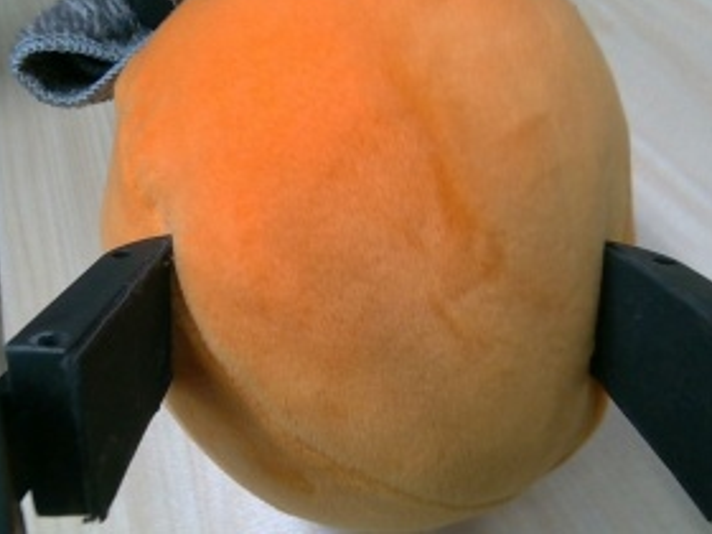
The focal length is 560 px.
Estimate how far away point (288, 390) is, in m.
0.08
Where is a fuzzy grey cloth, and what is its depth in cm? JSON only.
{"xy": [75, 47], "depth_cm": 13.7}
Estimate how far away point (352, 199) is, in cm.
7.9
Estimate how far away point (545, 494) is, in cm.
13.5
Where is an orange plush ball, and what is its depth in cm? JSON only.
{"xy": [369, 146], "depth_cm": 8.6}
